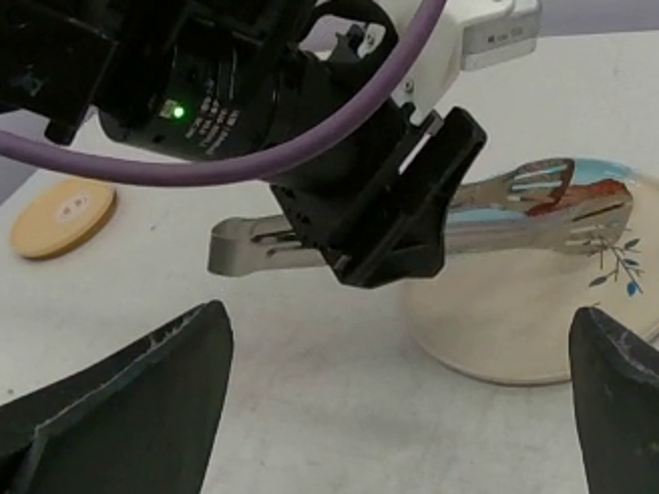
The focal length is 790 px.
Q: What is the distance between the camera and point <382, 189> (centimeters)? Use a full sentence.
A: Seen from the camera, point <382, 189> lies at a depth of 36.6 centimeters.
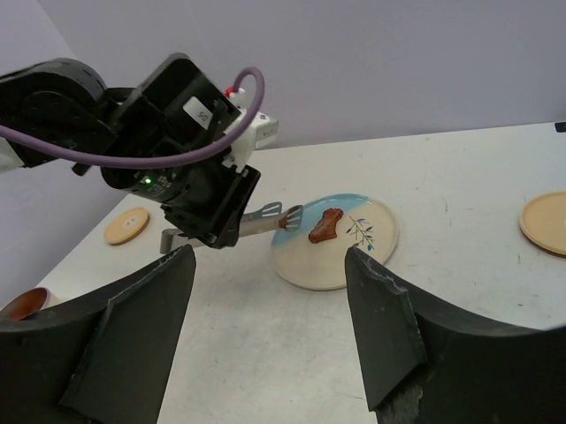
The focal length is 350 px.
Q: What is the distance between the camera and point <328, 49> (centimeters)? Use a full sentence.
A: Seen from the camera, point <328, 49> lies at a depth of 68.0 centimeters.
